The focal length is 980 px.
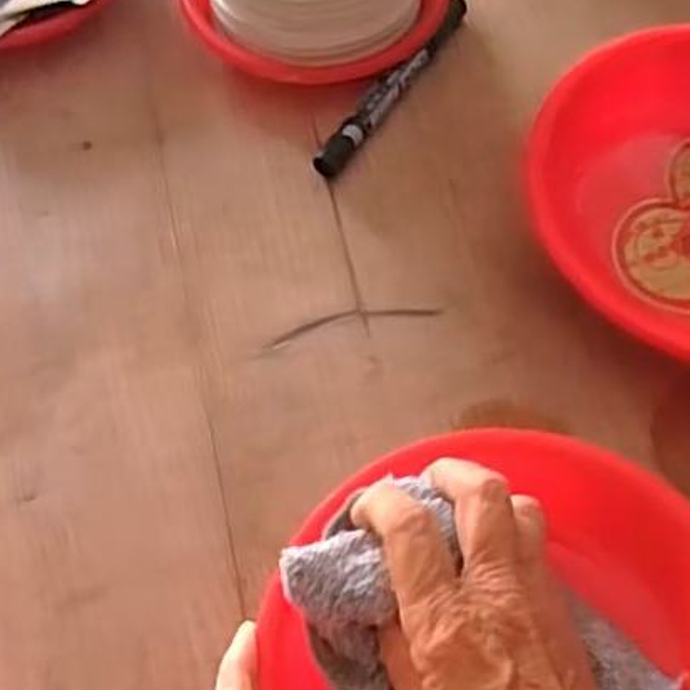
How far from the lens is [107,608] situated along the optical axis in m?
0.396

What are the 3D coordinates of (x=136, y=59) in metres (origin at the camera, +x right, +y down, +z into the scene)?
(-0.112, -0.152, 0.539)

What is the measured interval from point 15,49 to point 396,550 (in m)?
0.356

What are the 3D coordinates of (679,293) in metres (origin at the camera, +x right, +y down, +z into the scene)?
(0.156, -0.024, 0.459)

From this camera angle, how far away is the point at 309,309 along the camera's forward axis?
18.31 inches

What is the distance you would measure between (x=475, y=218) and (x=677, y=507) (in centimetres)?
18.2

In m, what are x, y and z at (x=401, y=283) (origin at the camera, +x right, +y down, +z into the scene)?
(0.027, -0.029, 0.473)

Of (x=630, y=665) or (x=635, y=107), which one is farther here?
(x=635, y=107)

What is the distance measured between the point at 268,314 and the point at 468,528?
0.162 metres

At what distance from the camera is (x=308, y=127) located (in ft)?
1.712

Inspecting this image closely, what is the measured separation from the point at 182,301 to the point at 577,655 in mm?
242

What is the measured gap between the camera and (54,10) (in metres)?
0.533

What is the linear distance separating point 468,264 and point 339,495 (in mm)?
151

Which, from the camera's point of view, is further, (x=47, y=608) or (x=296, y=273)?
(x=296, y=273)

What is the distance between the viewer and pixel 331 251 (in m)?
0.483

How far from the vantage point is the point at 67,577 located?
0.402 meters

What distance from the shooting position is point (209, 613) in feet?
1.301

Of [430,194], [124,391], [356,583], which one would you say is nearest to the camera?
[356,583]

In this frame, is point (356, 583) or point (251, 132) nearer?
point (356, 583)

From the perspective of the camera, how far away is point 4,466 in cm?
42.7

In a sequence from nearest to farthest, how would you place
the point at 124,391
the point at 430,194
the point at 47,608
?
the point at 47,608
the point at 124,391
the point at 430,194

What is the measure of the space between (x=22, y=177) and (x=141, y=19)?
0.115 metres

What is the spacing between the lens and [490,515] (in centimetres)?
34.7
